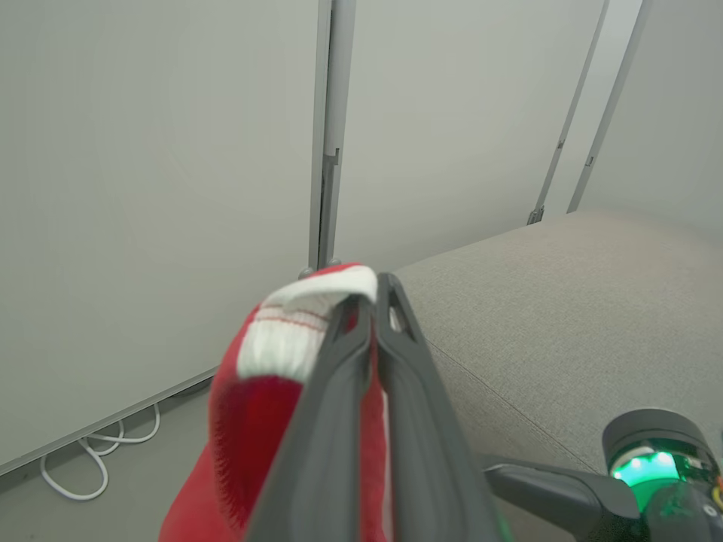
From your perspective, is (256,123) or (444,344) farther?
(256,123)

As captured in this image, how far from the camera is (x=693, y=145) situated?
104.2 centimetres

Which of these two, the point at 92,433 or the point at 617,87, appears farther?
the point at 617,87

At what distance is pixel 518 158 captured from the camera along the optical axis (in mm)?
1212

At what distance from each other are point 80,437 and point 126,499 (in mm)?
132

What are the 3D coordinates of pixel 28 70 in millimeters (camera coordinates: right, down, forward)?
(-371, -223, 402)

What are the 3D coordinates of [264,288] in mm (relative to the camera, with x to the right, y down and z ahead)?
(-198, 36, 773)

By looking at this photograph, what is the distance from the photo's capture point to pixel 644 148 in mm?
1151

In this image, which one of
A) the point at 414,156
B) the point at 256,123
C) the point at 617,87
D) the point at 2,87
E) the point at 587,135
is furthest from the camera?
the point at 587,135

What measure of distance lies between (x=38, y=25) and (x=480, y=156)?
98.5 cm

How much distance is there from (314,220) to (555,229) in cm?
56.4

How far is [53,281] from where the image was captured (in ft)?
1.677

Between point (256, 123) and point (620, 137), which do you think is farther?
point (620, 137)

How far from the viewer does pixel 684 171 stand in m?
1.080

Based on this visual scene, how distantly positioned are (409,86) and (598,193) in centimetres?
96.8

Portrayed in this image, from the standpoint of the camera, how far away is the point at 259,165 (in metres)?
0.641

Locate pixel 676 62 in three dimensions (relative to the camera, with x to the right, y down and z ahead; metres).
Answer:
(0.969, -0.644, 1.015)

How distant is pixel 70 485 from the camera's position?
626 millimetres

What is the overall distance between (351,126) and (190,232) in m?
0.365

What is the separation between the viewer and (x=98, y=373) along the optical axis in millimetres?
612

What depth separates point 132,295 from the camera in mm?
593

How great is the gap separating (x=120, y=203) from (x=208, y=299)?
23.1 cm

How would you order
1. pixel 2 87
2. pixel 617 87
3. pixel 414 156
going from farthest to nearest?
1. pixel 617 87
2. pixel 414 156
3. pixel 2 87
